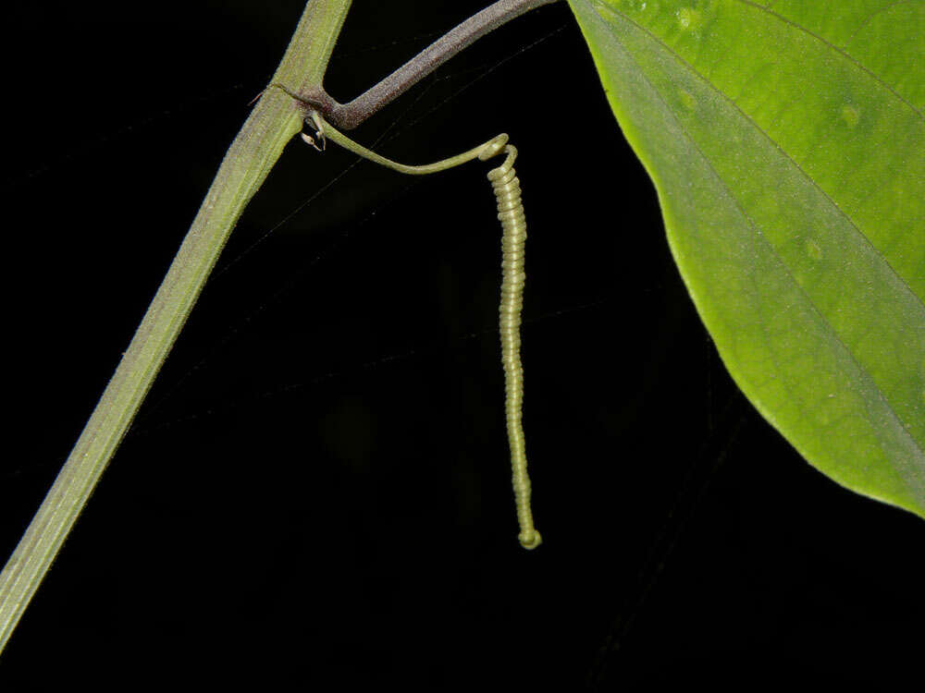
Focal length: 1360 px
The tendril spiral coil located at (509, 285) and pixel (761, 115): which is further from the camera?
The tendril spiral coil located at (509, 285).
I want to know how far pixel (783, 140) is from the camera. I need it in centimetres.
Pixel (783, 140) sits about 10.3 cm away.
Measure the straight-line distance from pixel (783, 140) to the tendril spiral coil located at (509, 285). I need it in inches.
roughly 1.8 in
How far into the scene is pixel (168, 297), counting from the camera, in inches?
Maybe 3.8 in.
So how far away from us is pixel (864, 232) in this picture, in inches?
Its depth is about 4.1 in.
